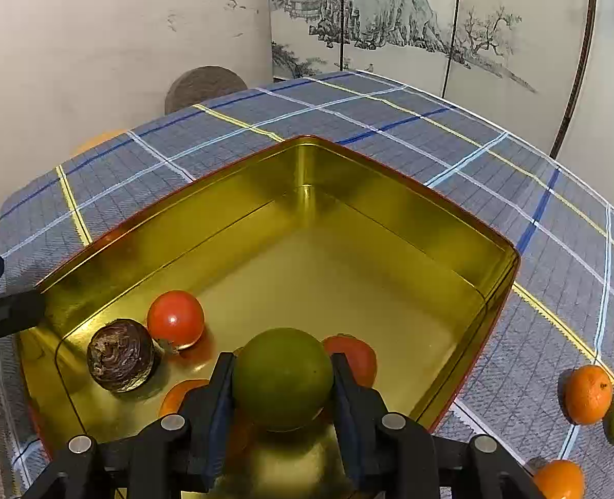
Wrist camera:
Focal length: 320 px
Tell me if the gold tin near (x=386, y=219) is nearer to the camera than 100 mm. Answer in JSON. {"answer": false}
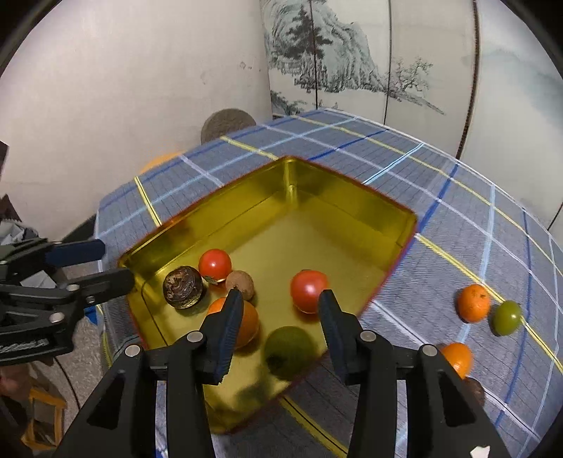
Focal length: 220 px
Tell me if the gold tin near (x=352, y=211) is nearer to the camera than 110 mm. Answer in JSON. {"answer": false}
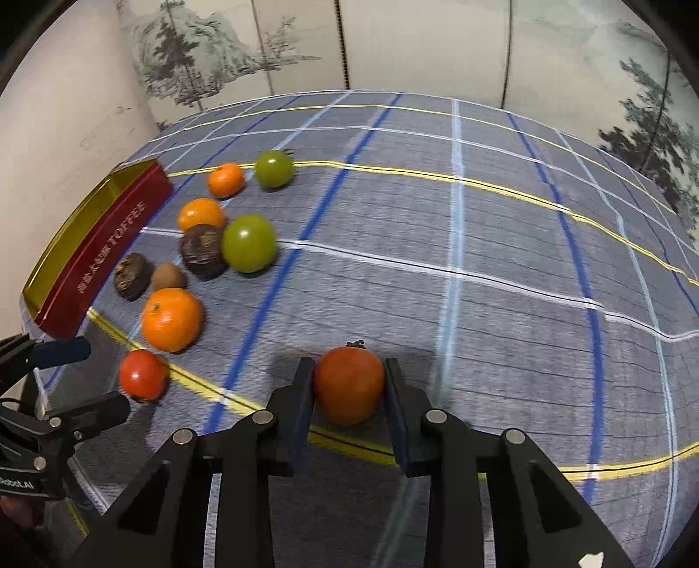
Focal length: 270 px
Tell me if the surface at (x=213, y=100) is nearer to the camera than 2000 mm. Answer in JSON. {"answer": true}
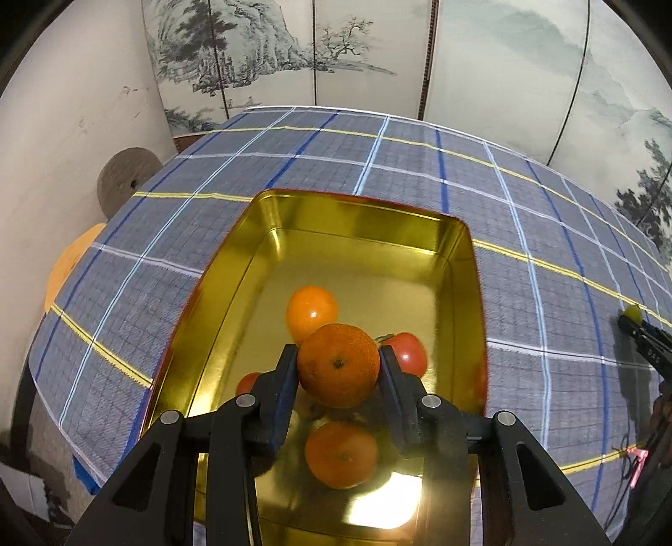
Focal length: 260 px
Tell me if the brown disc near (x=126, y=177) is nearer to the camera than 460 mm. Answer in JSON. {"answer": false}
